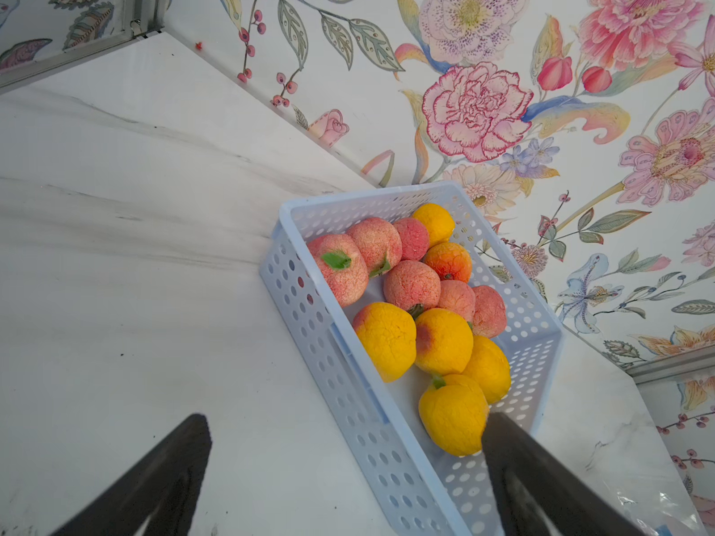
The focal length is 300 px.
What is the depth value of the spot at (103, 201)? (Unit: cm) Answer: 22.7
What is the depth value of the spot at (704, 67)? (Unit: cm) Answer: 37.8
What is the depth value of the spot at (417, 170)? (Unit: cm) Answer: 50.9
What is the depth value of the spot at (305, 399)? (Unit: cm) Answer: 24.5
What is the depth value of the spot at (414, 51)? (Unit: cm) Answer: 39.6
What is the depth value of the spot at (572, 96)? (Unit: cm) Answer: 41.6
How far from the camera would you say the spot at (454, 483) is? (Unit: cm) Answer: 25.2
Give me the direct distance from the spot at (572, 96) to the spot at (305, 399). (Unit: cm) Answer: 49.4
